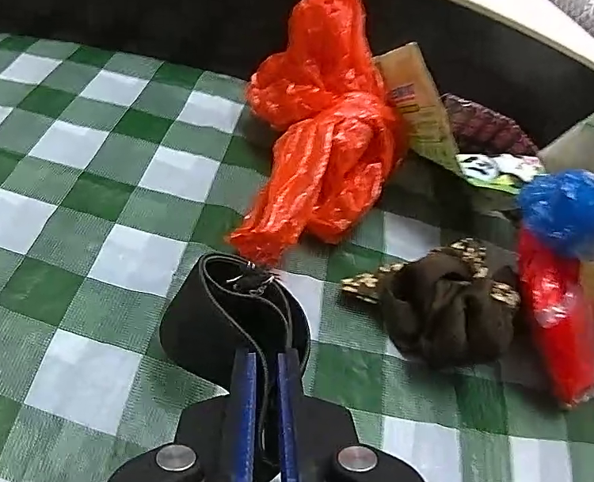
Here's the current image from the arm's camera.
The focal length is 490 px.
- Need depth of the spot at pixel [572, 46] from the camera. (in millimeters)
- around 273 millimetres
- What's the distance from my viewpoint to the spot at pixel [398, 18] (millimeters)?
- around 266 millimetres
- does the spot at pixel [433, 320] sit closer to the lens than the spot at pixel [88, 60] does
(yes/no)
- yes
